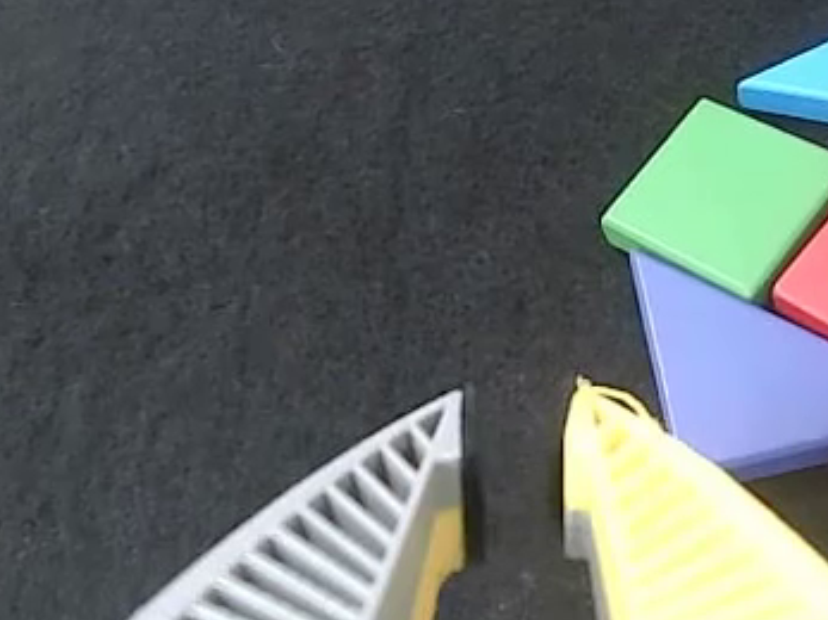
[request] If the hand sits mid-frame, which side of it, left or right, has more room to spare because of the green square? Answer in JSON.
[reply] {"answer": "left"}
[request] Which way should the camera pan to push the green square out of the frame as quickly as possible: right or left? Answer in JSON.
[reply] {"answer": "left"}
